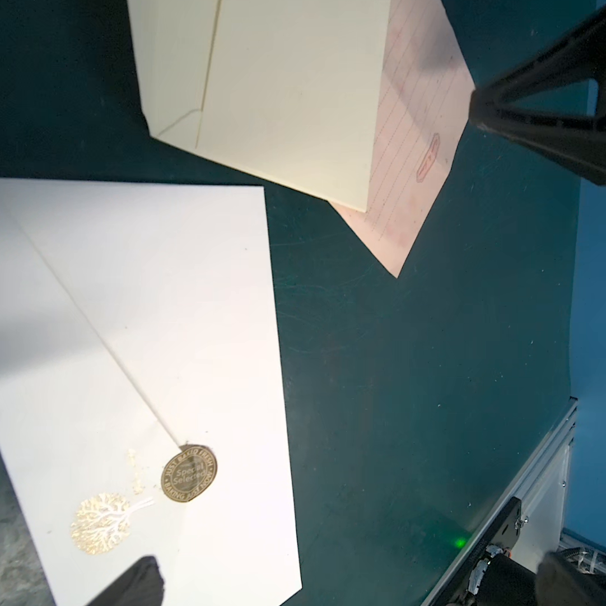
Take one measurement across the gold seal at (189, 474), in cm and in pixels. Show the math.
Actual size ≈ 2.1 cm
Edges: (173, 457), (204, 490)
Apparent size = √((204 − 173)² + (490 − 457)²) = 45 px
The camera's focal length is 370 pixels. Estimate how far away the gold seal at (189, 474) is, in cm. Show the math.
Depth = focal length × actual size ÷ apparent size = 370 × 2.1 ÷ 45 = 17.3 cm
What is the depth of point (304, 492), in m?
0.224
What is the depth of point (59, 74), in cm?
11.5
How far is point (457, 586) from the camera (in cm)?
40.0
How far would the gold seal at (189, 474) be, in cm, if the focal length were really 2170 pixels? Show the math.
Depth = focal length × actual size ÷ apparent size = 2170 × 2.1 ÷ 45 = 101.3 cm
